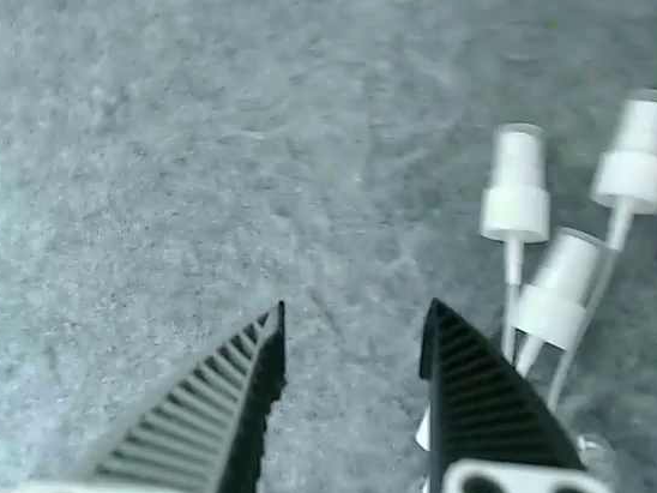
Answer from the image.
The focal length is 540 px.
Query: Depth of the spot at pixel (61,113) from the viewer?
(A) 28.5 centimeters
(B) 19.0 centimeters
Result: A
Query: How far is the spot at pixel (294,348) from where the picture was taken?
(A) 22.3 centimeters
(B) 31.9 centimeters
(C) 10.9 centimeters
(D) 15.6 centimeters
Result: A
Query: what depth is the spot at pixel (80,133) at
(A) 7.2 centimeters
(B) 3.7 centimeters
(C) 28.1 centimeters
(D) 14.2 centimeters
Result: C
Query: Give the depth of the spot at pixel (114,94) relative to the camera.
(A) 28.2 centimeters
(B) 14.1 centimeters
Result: A
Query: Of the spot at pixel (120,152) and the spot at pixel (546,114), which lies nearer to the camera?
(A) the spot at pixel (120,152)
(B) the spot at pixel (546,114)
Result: B
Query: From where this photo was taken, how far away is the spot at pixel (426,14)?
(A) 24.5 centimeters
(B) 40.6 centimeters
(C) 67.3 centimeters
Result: A
